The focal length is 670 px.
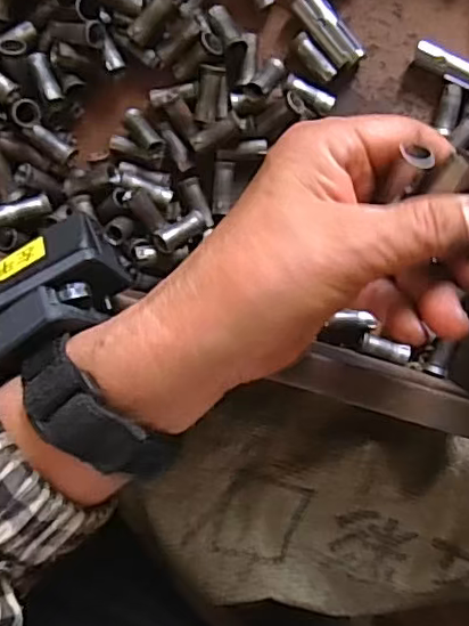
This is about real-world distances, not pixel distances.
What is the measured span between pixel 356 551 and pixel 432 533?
0.04 meters

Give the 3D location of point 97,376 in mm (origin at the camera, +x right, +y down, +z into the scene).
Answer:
(-45, 21, 227)

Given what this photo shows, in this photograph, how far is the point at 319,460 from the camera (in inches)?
13.36

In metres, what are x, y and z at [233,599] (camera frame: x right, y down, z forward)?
(0.001, 0.149, 0.348)

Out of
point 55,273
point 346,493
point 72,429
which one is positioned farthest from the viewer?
point 346,493

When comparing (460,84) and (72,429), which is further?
(460,84)

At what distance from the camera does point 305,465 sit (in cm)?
33.8

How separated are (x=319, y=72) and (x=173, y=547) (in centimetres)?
24.6

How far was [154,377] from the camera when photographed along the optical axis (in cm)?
22.5

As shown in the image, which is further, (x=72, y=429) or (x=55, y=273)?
(x=55, y=273)

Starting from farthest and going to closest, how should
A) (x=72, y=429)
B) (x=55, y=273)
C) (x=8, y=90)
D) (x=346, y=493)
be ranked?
(x=346, y=493) > (x=8, y=90) > (x=55, y=273) > (x=72, y=429)

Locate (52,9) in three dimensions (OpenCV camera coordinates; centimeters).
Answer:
(-8.3, -14.0, 31.7)

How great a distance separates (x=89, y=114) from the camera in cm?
33.0

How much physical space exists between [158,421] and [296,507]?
128 mm

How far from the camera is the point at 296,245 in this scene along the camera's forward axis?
0.704 ft

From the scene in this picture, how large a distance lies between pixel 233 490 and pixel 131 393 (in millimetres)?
134

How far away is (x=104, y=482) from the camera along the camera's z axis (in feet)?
0.85

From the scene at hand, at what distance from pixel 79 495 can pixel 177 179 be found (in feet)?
0.50

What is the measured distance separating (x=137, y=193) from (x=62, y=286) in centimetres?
7.8

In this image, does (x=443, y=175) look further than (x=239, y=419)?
No

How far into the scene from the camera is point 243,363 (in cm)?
23.7

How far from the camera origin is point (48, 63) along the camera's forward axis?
313 millimetres

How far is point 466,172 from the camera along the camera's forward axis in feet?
0.76
